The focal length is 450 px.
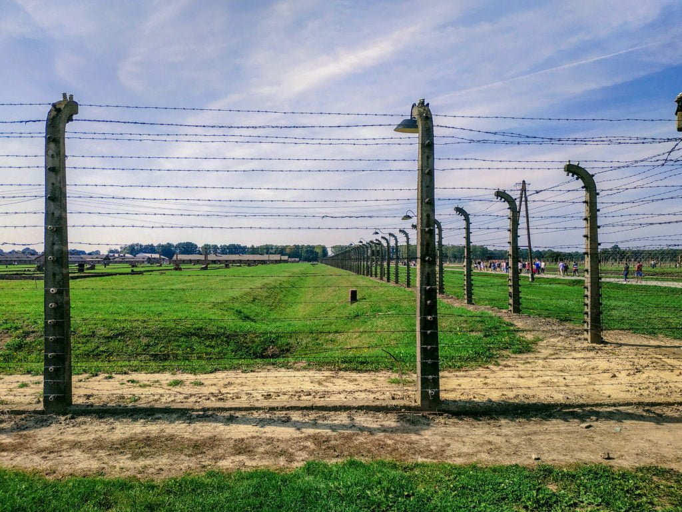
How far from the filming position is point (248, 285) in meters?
29.3

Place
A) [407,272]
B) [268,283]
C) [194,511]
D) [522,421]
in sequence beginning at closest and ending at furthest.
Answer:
[194,511]
[522,421]
[407,272]
[268,283]

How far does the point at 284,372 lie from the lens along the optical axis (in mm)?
8977

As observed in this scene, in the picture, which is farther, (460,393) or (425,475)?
(460,393)

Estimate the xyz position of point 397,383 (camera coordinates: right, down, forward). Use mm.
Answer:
(988, 2228, 7836)

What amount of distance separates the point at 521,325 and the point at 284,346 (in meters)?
6.68

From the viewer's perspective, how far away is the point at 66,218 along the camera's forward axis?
246 inches

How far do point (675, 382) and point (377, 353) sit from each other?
571 cm

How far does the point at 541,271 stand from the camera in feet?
178

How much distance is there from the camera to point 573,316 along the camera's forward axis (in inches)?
579

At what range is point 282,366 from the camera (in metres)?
9.59

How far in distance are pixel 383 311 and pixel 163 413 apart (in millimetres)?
11002

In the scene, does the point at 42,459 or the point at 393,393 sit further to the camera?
the point at 393,393

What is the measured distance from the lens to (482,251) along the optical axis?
6350cm

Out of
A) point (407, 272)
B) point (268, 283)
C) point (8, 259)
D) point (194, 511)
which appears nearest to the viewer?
point (194, 511)

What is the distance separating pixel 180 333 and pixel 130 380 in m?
4.51

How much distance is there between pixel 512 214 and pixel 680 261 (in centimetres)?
4331

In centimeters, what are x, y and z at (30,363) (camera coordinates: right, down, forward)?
(-695, 240, 1001)

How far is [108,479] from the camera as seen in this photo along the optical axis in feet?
14.0

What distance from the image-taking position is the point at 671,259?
2682 inches

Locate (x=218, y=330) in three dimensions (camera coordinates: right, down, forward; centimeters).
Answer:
(-362, 220, 1321)

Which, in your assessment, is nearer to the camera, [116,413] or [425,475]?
[425,475]

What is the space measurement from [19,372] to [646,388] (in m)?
11.5
